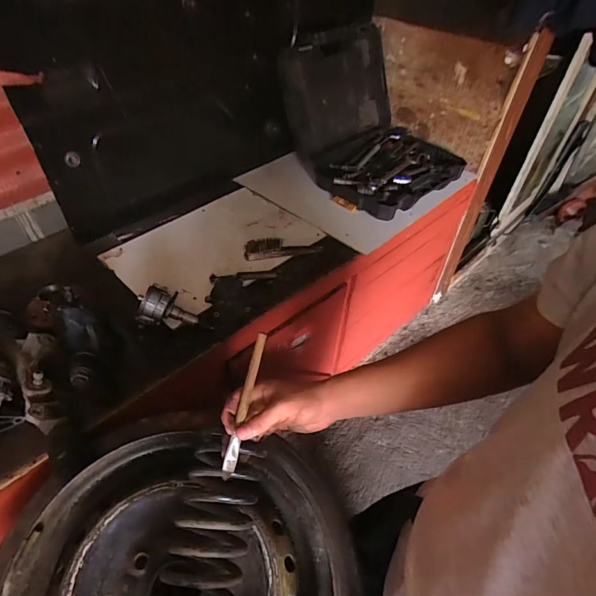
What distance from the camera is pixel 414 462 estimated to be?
132.7 cm

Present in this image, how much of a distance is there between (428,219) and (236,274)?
66.7 centimetres

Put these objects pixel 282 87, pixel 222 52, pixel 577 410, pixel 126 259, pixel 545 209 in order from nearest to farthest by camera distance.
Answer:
pixel 577 410 → pixel 126 259 → pixel 222 52 → pixel 282 87 → pixel 545 209

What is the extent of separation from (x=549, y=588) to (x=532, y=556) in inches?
0.69

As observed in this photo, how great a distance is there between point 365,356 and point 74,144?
1.22 meters

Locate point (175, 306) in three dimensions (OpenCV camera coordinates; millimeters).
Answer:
(-272, 21, 844)

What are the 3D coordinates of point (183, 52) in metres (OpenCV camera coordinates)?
(-0.323, -0.674, 1.137)

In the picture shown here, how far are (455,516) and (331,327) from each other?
3.030 ft

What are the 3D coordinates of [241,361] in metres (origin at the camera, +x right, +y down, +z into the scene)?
(-0.141, 0.159, 0.935)

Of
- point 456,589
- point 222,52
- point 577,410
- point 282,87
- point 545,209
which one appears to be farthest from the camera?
point 545,209

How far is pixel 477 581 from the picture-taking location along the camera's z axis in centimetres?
26.6

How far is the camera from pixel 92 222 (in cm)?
106.4

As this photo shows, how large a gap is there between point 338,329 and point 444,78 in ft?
2.73

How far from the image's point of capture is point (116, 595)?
0.42 metres

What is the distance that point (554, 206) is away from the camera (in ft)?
7.40

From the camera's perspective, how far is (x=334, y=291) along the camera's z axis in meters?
1.09

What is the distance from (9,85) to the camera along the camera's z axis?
2.539ft

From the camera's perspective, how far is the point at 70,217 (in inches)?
40.34

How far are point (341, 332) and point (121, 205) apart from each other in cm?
78.4

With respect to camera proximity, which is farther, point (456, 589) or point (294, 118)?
point (294, 118)

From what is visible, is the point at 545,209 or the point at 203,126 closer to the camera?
the point at 203,126

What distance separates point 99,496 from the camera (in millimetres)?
489

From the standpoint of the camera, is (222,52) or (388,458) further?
(388,458)
